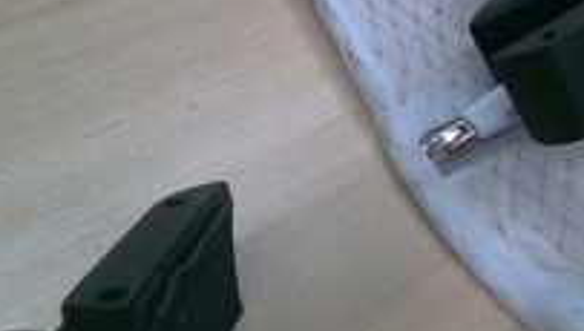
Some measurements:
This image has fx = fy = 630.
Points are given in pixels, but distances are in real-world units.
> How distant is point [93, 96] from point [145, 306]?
0.071 meters.
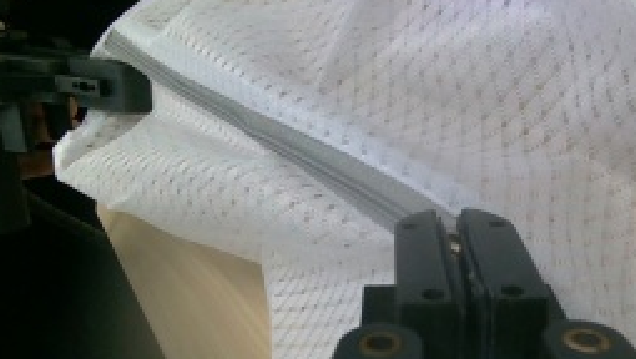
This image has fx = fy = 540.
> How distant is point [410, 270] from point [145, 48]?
0.154 meters.
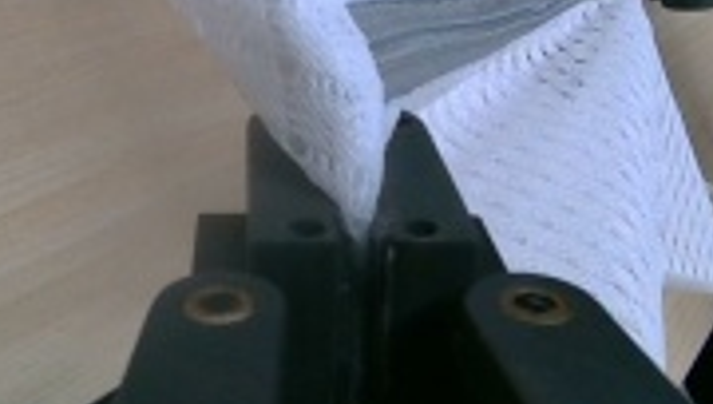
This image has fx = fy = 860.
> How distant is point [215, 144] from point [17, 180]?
0.049 meters.
